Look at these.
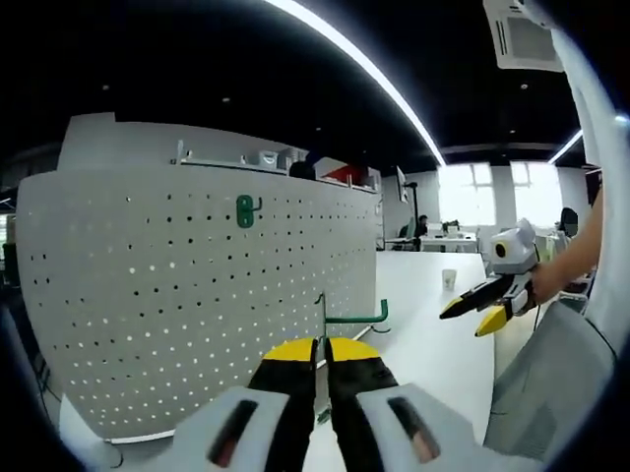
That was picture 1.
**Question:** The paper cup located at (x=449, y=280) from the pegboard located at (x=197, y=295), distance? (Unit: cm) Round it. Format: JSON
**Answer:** {"result_cm": 89}

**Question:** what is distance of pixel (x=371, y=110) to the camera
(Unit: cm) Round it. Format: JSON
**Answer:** {"result_cm": 273}

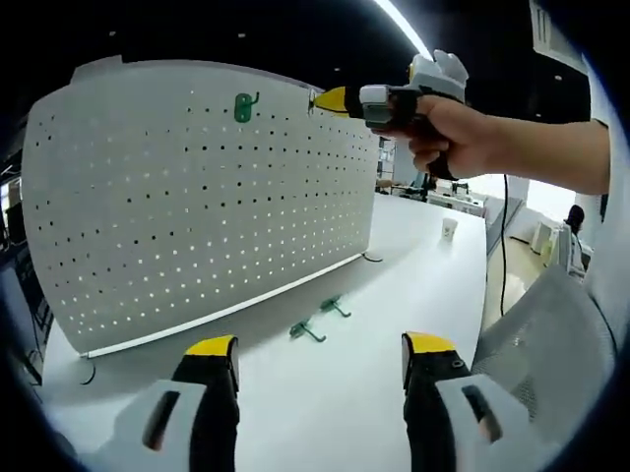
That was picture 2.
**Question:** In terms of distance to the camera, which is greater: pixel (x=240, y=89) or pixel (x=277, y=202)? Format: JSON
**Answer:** {"result": "pixel (x=277, y=202)"}

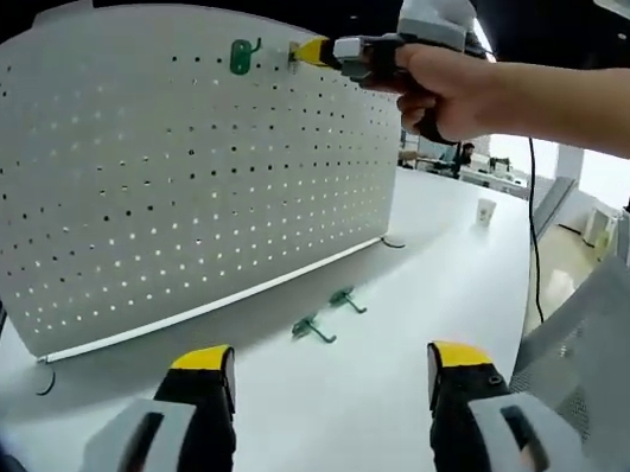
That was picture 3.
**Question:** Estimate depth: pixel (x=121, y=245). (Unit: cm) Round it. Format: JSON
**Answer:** {"result_cm": 21}

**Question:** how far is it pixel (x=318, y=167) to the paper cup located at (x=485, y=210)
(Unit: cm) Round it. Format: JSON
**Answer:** {"result_cm": 68}

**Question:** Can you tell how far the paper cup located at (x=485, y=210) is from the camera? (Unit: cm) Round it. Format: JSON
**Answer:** {"result_cm": 71}

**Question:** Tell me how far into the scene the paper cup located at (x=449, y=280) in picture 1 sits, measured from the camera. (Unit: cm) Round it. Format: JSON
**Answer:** {"result_cm": 75}

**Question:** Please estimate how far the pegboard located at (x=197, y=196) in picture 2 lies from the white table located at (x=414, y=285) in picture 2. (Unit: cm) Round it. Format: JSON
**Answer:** {"result_cm": 45}

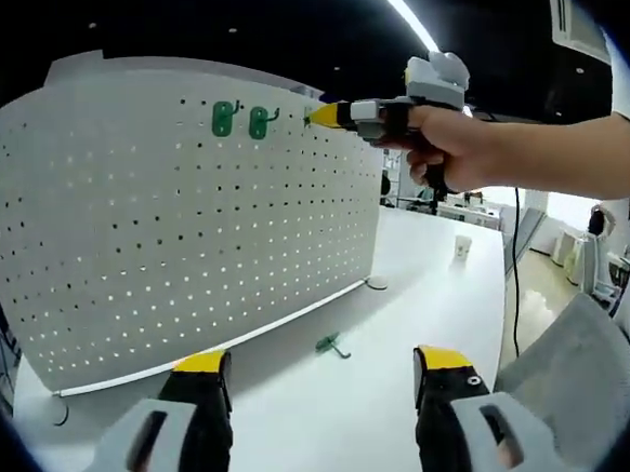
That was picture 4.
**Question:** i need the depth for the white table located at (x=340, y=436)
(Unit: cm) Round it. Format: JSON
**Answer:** {"result_cm": 17}

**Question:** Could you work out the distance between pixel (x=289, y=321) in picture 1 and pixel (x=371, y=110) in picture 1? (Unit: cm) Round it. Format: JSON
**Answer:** {"result_cm": 336}

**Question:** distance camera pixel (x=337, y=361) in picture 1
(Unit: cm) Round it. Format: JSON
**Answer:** {"result_cm": 8}

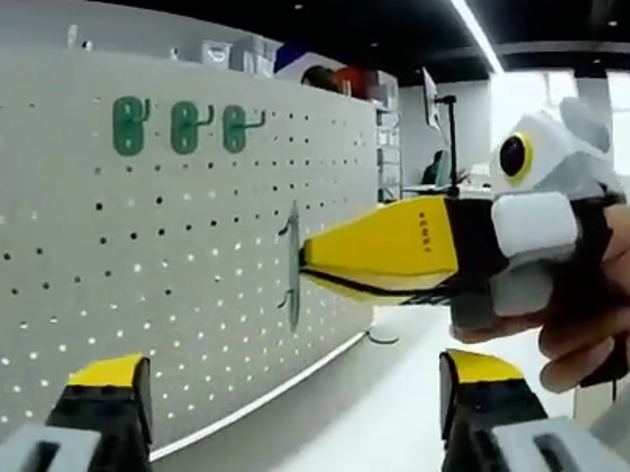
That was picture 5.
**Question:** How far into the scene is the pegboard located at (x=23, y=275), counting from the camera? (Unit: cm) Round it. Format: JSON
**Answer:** {"result_cm": 16}

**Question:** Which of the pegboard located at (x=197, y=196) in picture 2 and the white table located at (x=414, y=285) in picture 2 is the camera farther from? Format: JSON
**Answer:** {"result": "white table"}

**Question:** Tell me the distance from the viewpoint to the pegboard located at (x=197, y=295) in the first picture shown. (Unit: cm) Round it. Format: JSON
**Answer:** {"result_cm": 22}

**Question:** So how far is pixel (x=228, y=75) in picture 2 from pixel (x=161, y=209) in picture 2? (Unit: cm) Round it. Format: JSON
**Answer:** {"result_cm": 20}

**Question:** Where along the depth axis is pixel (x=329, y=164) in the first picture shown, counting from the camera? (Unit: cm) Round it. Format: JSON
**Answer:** {"result_cm": 432}

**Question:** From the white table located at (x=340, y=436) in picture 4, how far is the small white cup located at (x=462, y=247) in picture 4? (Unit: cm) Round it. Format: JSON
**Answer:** {"result_cm": 78}

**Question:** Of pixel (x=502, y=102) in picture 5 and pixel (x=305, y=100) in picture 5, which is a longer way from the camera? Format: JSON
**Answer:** {"result": "pixel (x=502, y=102) in picture 5"}

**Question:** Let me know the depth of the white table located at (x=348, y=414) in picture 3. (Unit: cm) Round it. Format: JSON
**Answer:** {"result_cm": 19}

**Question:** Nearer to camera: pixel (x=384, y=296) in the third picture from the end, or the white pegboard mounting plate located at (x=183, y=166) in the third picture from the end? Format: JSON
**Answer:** {"result": "white pegboard mounting plate located at (x=183, y=166) in the third picture from the end"}

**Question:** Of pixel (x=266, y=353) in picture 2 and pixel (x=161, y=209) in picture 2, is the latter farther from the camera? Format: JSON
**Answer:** {"result": false}

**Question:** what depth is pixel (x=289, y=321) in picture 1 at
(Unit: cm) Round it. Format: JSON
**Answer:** {"result_cm": 33}

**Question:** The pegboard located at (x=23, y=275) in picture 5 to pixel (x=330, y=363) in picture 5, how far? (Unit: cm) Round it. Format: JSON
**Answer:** {"result_cm": 40}

